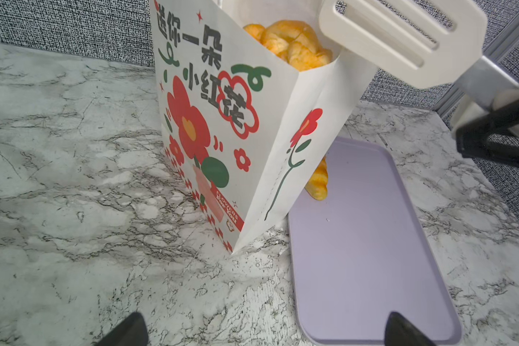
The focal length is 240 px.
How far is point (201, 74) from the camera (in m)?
0.219
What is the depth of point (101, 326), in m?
0.267
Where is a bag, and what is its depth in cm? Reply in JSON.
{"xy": [254, 119], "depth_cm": 18.9}
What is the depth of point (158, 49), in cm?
27.5
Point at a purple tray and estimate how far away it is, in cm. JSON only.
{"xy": [365, 268], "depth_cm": 39.3}
